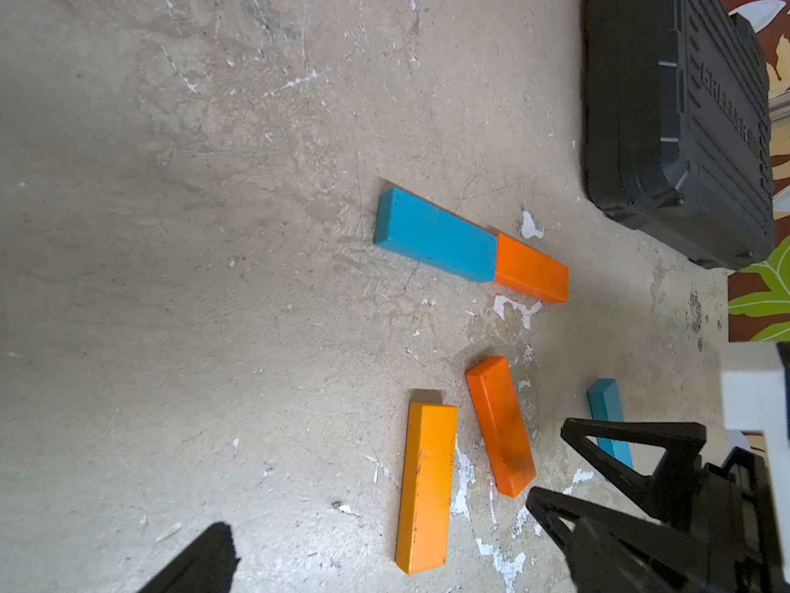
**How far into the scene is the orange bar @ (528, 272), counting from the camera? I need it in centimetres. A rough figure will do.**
28 centimetres

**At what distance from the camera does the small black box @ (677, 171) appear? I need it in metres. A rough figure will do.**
0.31 metres

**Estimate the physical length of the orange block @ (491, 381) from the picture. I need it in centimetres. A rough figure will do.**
9 centimetres

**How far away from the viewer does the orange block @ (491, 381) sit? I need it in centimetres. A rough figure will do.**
25 centimetres

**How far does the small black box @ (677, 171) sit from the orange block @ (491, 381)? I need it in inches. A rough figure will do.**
9 inches

